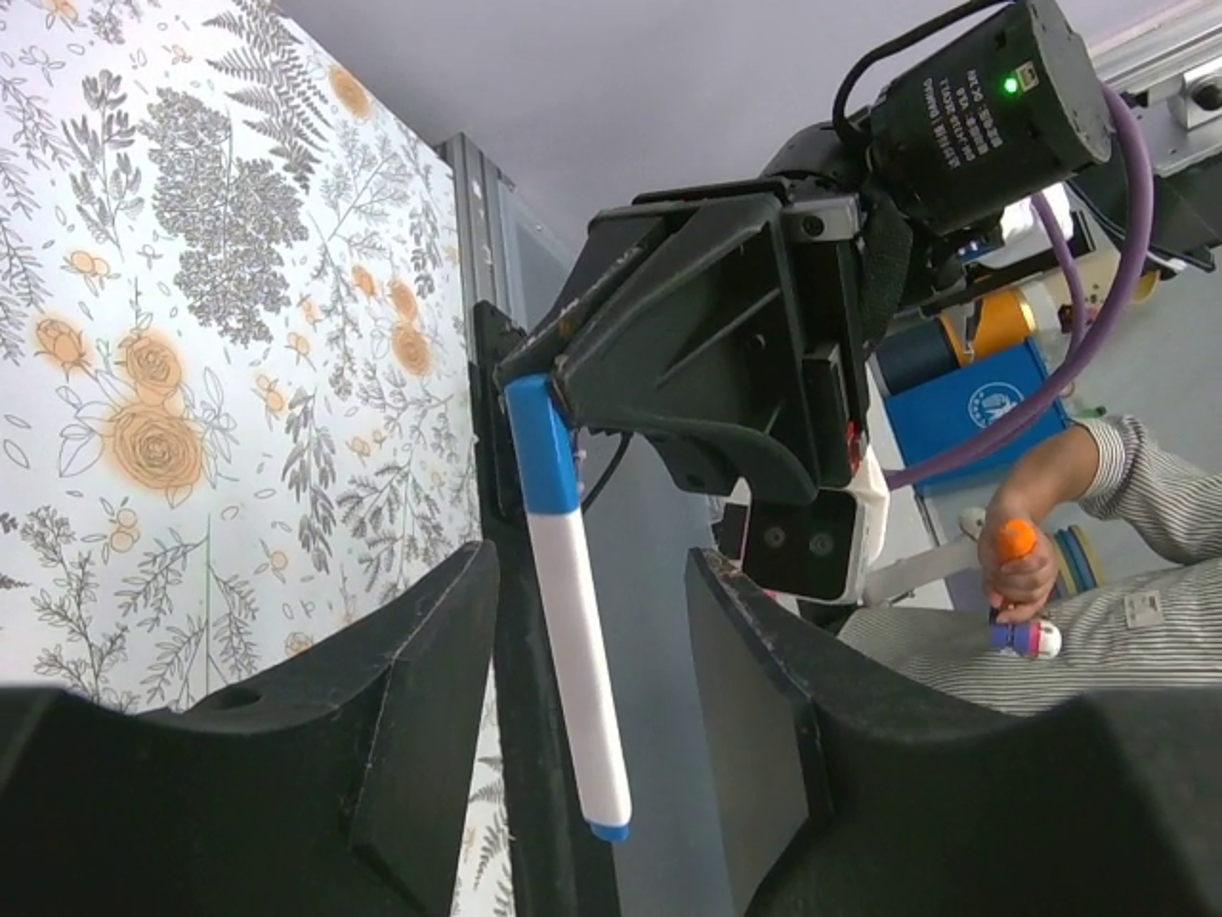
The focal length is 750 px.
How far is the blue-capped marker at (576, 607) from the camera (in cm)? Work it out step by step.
Actual size: about 1.2 cm
Opposite edges: (545, 613), (596, 604)
Apparent size = sqrt((596 - 545)^2 + (613 - 604)^2) = 52 px
Distance = focal length * actual size / apparent size = 750 * 1.2 / 52 = 17.3 cm
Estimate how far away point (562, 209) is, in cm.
82.4
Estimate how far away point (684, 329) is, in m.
0.19
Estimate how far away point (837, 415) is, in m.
0.23
